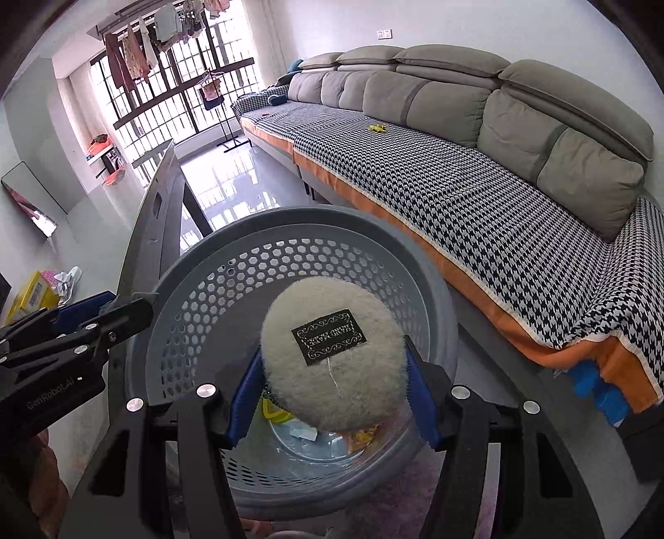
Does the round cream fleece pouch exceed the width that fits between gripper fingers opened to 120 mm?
No
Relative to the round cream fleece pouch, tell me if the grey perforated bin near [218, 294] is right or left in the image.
Left
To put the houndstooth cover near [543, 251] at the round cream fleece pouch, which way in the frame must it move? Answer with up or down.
Down
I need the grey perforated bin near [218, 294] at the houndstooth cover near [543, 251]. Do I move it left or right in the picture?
Right
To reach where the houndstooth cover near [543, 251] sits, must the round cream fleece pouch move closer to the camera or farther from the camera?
Farther
